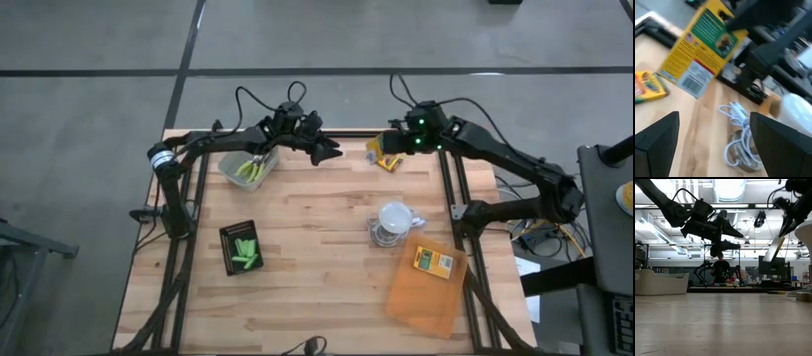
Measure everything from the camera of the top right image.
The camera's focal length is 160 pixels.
how far is the flat yellow crayon box @ 706,47 away from the gripper tips
Answer:
About 4.7 inches straight-line.
